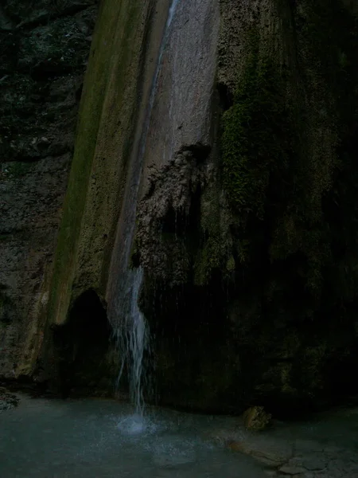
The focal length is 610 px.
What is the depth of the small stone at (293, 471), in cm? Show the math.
Edges: (277, 469), (305, 472)
Physical size ~ 15.4 cm
Size in pixels = sqrt((305 - 277)**2 + (472 - 469)**2) = 28 px
Distance = focal length * physical size / size in pixels = 610 * 15.4 / 28 = 335.5 cm
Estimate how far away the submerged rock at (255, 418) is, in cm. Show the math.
Edges: (242, 418), (271, 418)
Physical size ~ 19.9 cm
Size in pixels = 271 - 242 = 29 px
Distance = focal length * physical size / size in pixels = 610 * 19.9 / 29 = 418.6 cm
